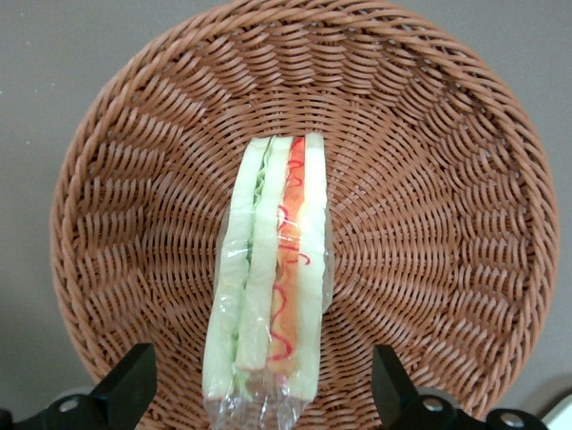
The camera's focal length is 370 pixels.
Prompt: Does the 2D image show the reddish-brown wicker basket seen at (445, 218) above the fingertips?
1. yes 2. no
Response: 1.

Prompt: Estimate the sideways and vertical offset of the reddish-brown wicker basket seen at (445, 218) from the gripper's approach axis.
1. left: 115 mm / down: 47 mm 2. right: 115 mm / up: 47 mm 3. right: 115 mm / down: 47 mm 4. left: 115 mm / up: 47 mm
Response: 2.

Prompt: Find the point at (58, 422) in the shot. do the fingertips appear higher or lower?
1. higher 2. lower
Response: 1.

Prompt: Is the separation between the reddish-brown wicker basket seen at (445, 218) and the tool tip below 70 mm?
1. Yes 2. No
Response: 2.

